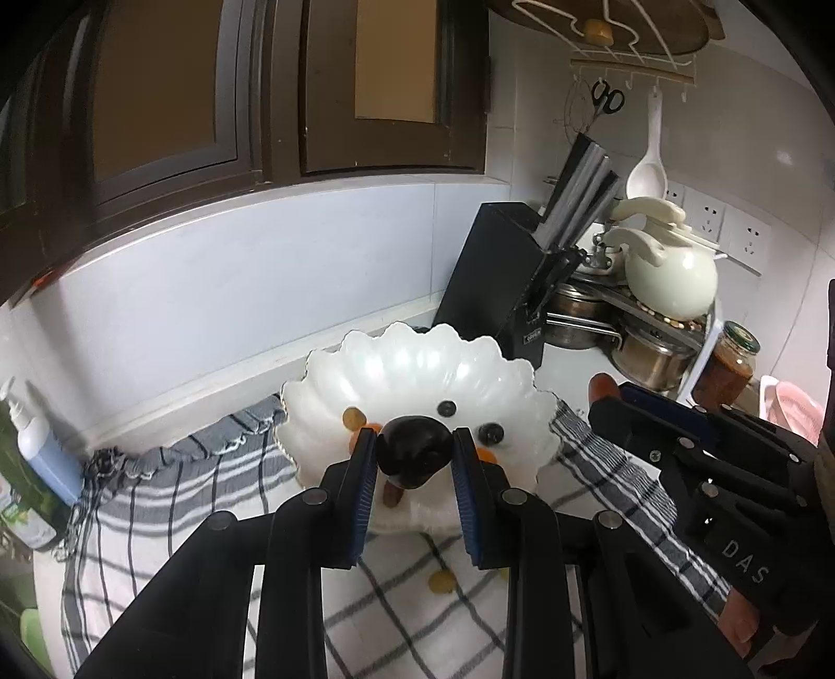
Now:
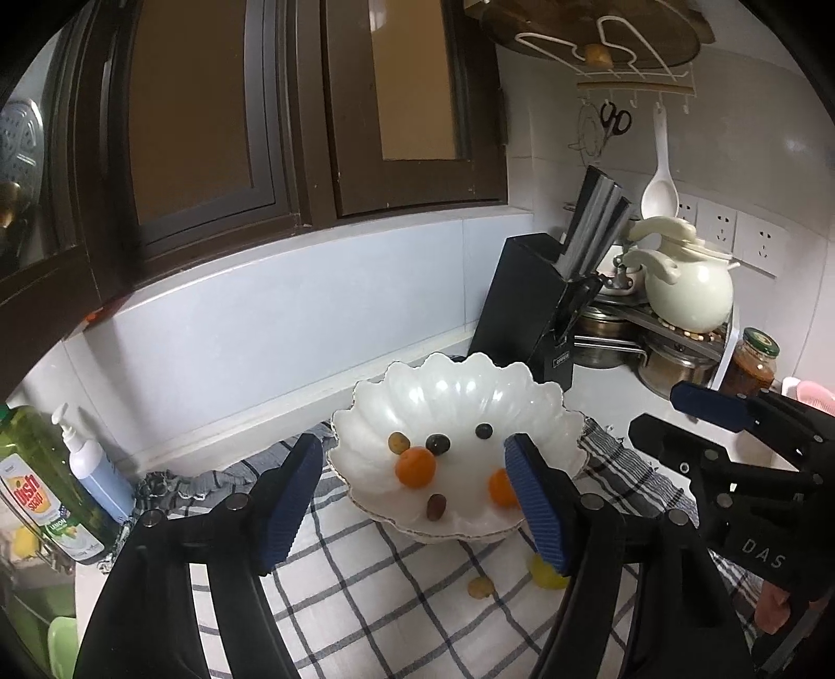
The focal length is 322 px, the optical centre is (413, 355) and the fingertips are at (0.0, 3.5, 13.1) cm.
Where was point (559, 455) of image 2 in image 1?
[528, 439]
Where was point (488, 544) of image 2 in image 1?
[450, 535]
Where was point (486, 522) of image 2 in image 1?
[448, 511]
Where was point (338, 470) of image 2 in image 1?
[286, 448]
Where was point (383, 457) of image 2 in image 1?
[336, 434]
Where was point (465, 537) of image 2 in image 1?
[425, 528]
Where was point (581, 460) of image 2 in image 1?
[553, 445]
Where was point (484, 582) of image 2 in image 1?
[446, 576]
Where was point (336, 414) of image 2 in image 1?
[286, 386]
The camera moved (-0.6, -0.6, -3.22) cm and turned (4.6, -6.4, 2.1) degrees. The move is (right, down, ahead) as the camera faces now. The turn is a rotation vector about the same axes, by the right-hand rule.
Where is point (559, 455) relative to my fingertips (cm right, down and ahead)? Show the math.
In image 1: (528, 439)
Lens distortion: too large to triangulate
Depth by eye: about 31.8 cm
Right of the camera: about 16.1 cm
Down from the camera: about 11.0 cm
From the fingertips = (right, down, depth) - fingertips = (16.1, 11.0, 31.8) - (0.0, 3.5, 13.1) = (16.1, 7.5, 18.7) cm
If I closed now, would that point be between the fingertips? no
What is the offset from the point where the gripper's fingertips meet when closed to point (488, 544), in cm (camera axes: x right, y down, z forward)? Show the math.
In image 1: (450, 535)
Lens distortion: too large to triangulate
Depth by eye: about 27.5 cm
Right of the camera: about 7.5 cm
Down from the camera: about 18.8 cm
From the fingertips = (right, down, depth) - fingertips = (7.5, 18.8, 27.5) - (0.0, 3.5, 13.1) = (7.5, 15.3, 14.4) cm
If I closed now, would that point be between the fingertips? no
